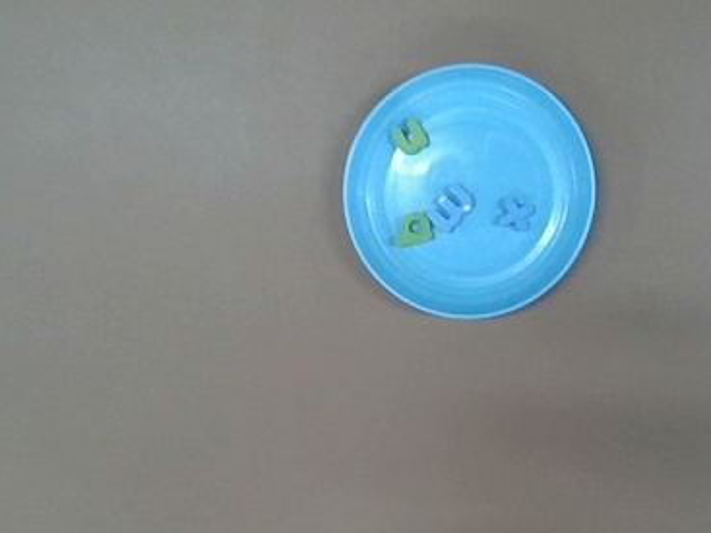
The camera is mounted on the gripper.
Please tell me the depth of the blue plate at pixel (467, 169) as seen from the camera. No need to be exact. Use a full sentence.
The z-distance from the camera to the blue plate at pixel (467, 169) is 62 cm.

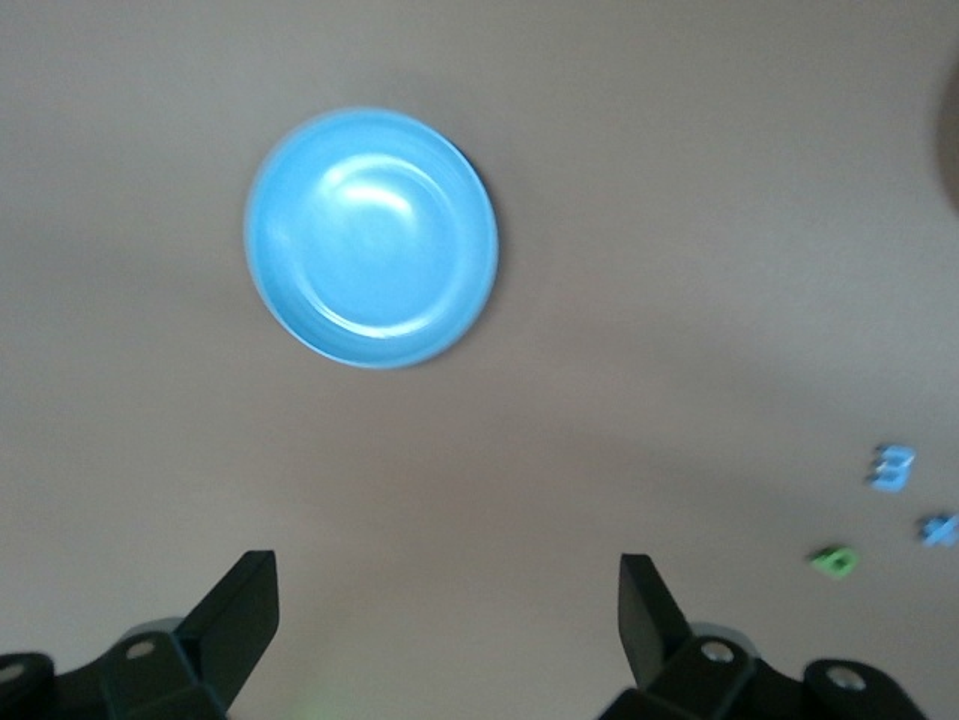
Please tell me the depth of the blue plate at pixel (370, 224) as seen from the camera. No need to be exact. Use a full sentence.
The z-distance from the camera to the blue plate at pixel (370, 224) is 48 cm.

